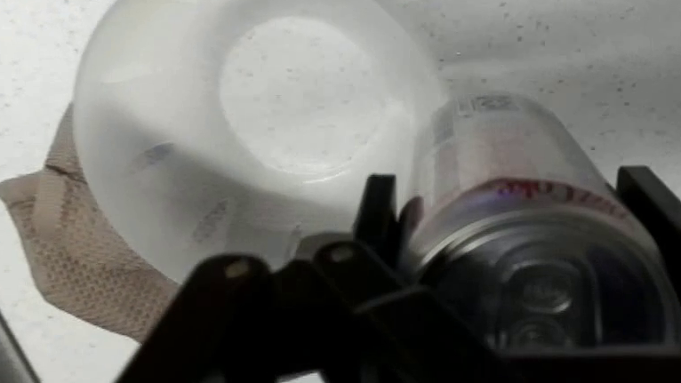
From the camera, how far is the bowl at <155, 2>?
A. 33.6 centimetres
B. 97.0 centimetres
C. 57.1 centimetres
A.
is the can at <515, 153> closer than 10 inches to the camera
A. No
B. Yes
B.
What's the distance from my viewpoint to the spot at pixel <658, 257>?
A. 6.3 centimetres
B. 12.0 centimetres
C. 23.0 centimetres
B.
